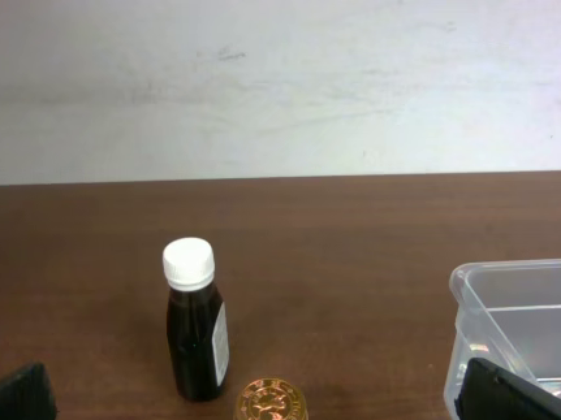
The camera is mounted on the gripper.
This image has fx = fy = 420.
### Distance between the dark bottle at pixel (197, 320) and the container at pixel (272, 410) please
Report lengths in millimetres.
69

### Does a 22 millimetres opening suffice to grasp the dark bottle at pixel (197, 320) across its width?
no

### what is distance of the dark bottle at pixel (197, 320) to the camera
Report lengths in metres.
0.258

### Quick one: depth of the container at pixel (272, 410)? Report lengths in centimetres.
22.6

